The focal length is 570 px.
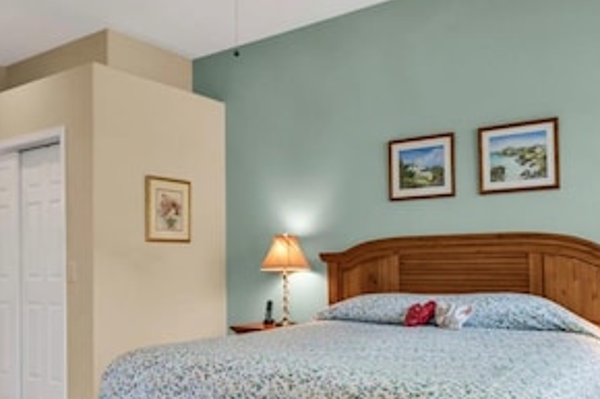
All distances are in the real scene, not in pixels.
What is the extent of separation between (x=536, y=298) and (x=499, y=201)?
0.80 metres

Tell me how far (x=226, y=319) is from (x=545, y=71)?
10.6 ft

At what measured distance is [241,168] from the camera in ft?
16.7

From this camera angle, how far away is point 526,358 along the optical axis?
206cm

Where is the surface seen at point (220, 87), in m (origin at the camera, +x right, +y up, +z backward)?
(-0.70, 0.97, -5.31)

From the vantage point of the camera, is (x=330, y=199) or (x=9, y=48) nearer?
(x=330, y=199)

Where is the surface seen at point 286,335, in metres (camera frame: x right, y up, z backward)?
(-0.06, -0.71, -2.90)

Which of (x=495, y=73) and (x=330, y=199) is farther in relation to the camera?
(x=330, y=199)

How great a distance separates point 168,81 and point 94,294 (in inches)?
82.2

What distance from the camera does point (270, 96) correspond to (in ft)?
16.2

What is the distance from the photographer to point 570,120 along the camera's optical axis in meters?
3.46

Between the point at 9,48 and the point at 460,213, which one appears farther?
the point at 9,48

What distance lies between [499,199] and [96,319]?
114 inches

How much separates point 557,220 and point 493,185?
0.46m

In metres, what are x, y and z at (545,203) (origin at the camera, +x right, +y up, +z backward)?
(1.52, -0.04, -3.49)

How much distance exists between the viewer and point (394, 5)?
14.0ft

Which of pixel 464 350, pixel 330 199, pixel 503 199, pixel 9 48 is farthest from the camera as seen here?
pixel 9 48

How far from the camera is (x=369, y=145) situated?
4294 mm

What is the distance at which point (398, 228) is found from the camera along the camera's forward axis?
4079 millimetres

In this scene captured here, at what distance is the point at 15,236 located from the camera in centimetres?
483

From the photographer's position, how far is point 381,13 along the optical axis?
4321mm

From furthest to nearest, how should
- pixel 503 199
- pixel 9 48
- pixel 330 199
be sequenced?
pixel 9 48, pixel 330 199, pixel 503 199

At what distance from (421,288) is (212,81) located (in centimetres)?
278
